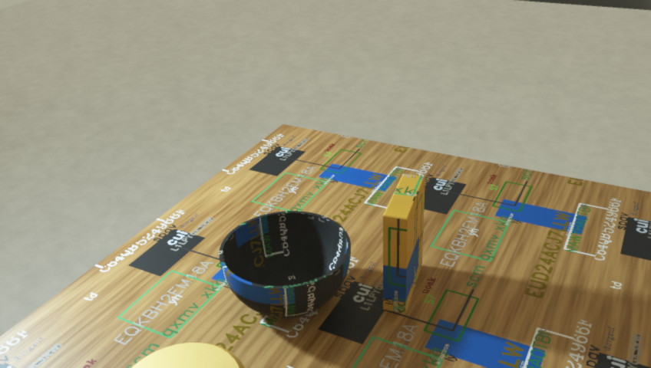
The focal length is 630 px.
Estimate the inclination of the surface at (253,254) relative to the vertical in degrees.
approximately 28 deg
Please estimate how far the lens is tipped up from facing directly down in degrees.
approximately 60 deg
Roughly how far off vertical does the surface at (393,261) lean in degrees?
approximately 0 deg
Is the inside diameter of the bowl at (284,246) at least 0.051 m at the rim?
yes
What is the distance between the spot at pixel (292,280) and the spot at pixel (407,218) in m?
approximately 0.131 m
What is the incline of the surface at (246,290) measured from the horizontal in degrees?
approximately 86 deg
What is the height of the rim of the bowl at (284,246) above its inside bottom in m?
approximately 0.046 m
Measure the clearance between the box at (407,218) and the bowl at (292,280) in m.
approximately 0.027 m
